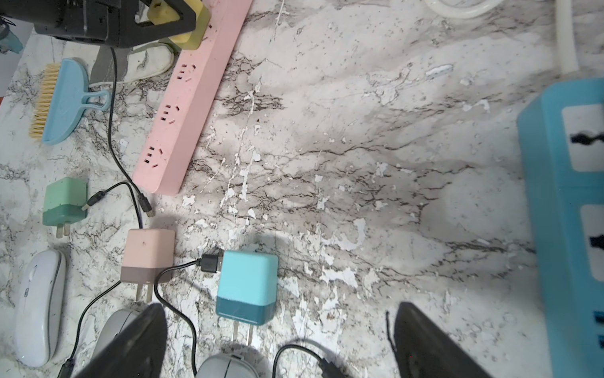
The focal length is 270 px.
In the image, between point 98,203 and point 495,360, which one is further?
point 98,203

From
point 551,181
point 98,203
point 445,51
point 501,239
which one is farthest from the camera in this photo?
point 98,203

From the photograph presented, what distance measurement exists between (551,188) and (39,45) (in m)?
0.679

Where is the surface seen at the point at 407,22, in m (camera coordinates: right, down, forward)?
(0.086, -0.129, 0.224)

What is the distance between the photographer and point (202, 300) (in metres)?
0.235

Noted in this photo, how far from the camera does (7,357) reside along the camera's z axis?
294 millimetres

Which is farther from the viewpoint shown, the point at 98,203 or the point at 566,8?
the point at 98,203

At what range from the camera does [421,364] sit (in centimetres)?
9.0

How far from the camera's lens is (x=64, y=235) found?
0.989 feet

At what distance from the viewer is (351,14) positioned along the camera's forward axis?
9.45 inches

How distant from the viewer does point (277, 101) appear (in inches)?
9.72

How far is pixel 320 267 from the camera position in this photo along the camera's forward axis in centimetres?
21.2

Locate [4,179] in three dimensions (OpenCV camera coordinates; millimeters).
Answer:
(-457, -13, 362)

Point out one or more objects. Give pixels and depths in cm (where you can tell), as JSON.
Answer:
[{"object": "teal charger cube", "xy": [247, 282], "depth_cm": 19.8}, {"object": "blue multi-socket block", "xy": [584, 220], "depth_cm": 15.4}, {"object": "pink charger cube", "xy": [146, 257], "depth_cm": 22.7}, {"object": "mint-green charger cube", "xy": [66, 201], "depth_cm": 27.5}, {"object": "black USB plug", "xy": [209, 263], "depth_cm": 22.7}, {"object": "yellow block", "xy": [200, 31]}]

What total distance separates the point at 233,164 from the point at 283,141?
53mm

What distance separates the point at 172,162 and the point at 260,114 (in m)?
0.094

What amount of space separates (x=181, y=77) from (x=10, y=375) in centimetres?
37.5

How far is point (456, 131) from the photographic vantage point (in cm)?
20.1
